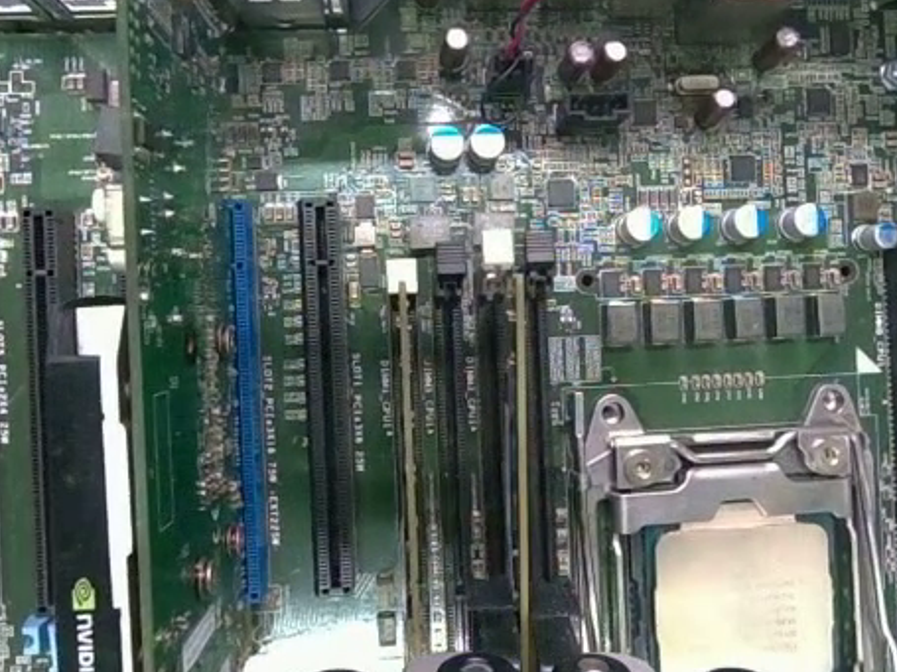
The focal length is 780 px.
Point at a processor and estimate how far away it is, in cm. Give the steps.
Location: (740, 590)
Edges: (656, 599), (833, 591)
Apparent size = √((833 − 656)² + (599 − 591)²) = 177 px
Physical size ≈ 4.4 cm
Distance = focal length × physical size ÷ apparent size = 780 × 4.4 ÷ 177 = 19.4 cm
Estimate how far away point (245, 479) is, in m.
0.171
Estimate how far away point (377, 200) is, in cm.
18.6
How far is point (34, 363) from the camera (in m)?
0.176
